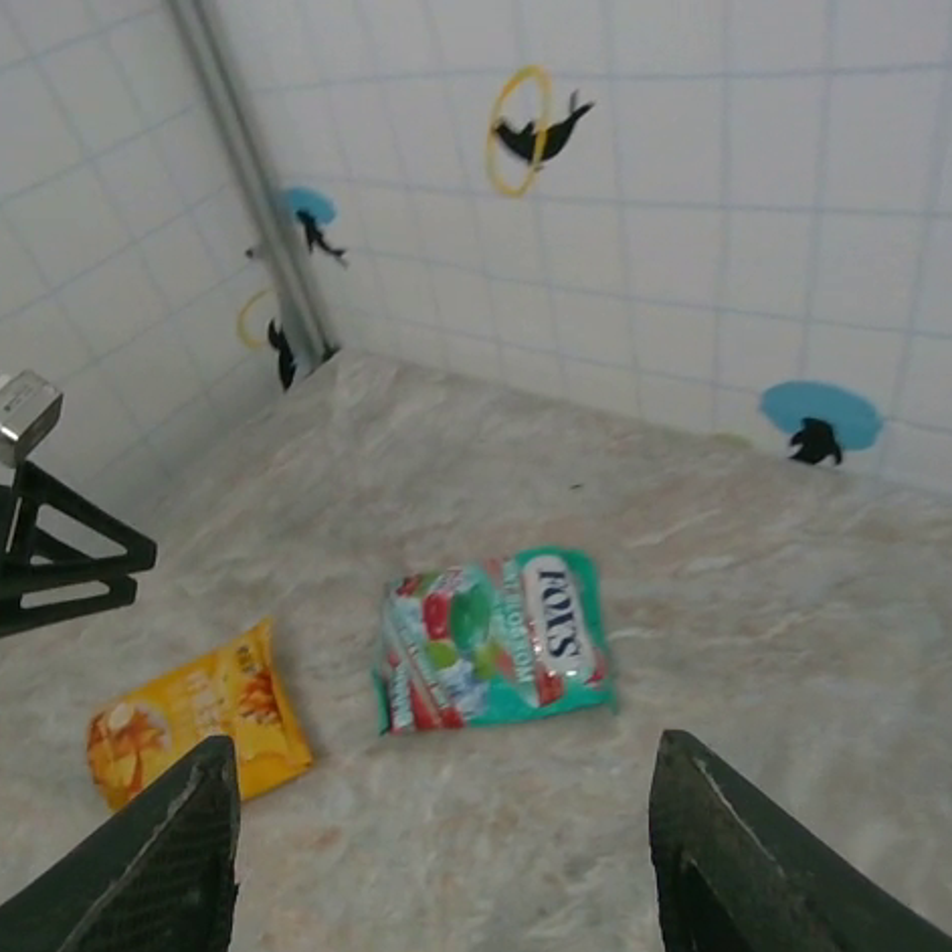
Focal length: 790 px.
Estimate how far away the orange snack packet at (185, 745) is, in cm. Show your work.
Real size ≈ 13.6 cm
Edges: (99, 789), (285, 696)
Size in pixels = sqrt((285 - 99)^2 + (789 - 696)^2) = 208 px
Depth = focal length * real size / size in pixels = 790 * 13.6 / 208 = 51.7 cm
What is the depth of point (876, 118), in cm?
45.5
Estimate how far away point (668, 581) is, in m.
0.554
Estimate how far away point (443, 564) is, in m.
0.619
